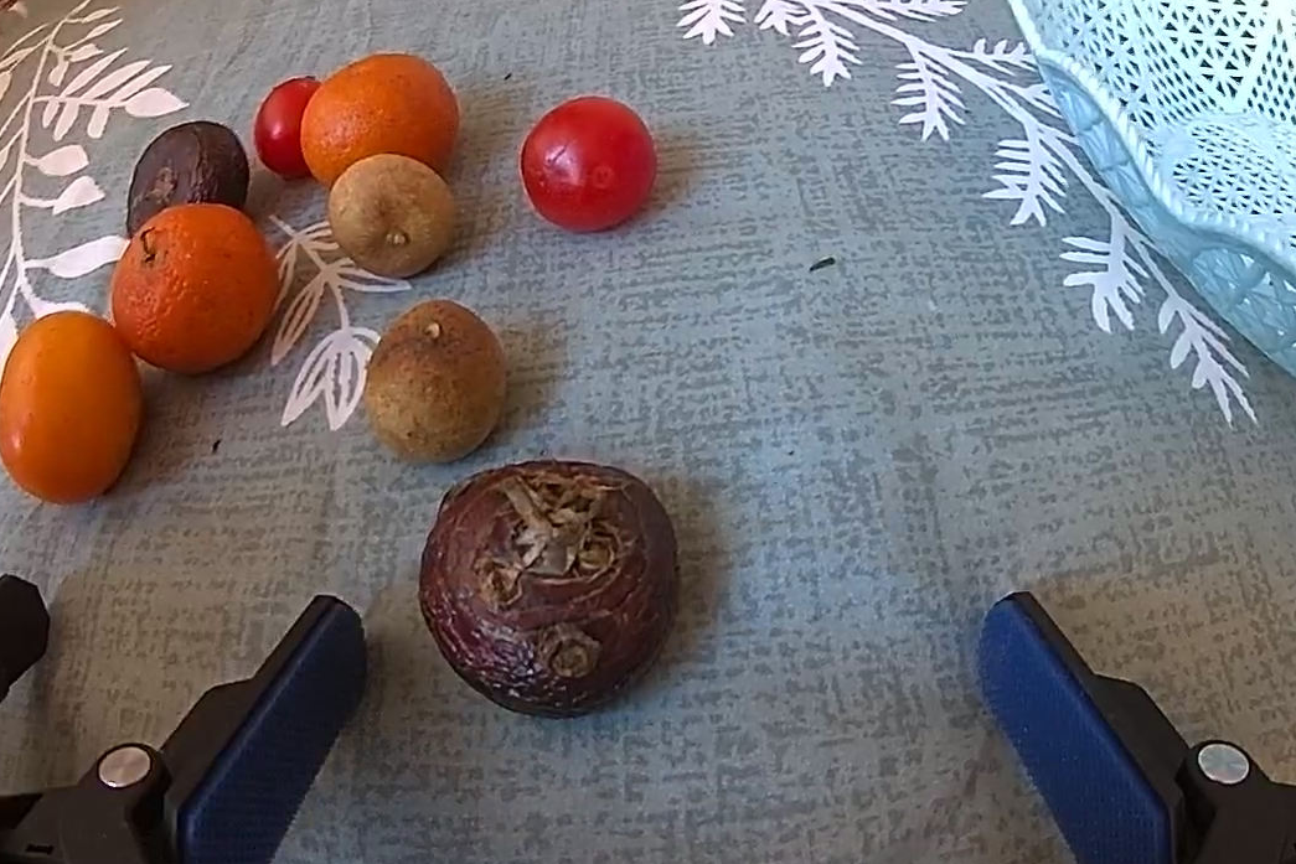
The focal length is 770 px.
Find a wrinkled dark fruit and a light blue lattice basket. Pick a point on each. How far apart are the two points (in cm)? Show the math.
Wrinkled dark fruit: pixel (551, 567), depth: about 9.7 cm
Light blue lattice basket: pixel (1227, 79), depth: about 17.7 cm
Gap across the image: about 22.8 cm
Depth gap = 17.7 - 9.7 = 8.0 cm
Straight-line distance = sqrt(gap across the image^2 + depth gap^2) = sqrt(22.8^2 + 8.0^2) = 24.2 cm
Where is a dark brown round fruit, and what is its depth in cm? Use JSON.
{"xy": [186, 164], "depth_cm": 15.9}
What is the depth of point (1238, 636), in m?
0.099
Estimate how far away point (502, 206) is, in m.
0.171
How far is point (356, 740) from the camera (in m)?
0.102
